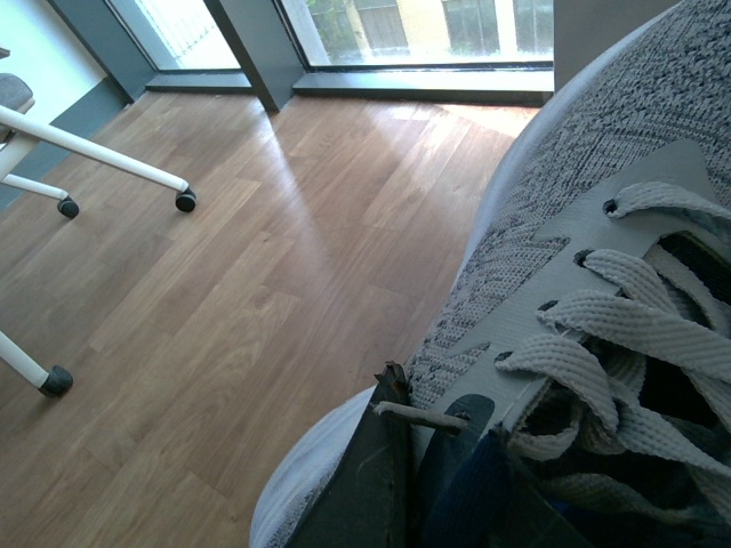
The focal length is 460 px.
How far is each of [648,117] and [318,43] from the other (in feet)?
4.967

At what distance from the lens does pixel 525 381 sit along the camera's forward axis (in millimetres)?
71

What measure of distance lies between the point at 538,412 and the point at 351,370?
25.91 inches

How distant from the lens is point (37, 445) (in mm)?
855

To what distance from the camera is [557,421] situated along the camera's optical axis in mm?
75

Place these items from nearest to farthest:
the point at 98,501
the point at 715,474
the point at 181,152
the point at 715,474, the point at 98,501, the point at 181,152

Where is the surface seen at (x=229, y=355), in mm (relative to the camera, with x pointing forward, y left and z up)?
(834, 249, -138)

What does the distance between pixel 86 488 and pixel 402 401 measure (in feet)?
2.944

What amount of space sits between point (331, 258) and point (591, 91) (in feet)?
2.593

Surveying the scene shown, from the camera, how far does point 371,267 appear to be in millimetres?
846

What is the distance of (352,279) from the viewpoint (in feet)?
2.770

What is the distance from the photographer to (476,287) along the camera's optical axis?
0.321ft

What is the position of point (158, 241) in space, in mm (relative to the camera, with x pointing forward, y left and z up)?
(1162, 529, 100)

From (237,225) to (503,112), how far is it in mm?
677

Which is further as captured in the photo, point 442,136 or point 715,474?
point 442,136

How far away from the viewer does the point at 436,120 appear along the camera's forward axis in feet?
3.644

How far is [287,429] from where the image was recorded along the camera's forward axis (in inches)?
27.43

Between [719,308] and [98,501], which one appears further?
[98,501]

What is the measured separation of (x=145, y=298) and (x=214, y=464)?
1.584ft

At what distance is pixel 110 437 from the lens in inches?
31.99

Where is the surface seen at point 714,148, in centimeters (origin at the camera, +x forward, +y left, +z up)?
(9.5, -7.4, 2.8)

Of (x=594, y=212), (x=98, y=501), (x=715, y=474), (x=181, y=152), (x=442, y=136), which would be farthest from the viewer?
(x=181, y=152)
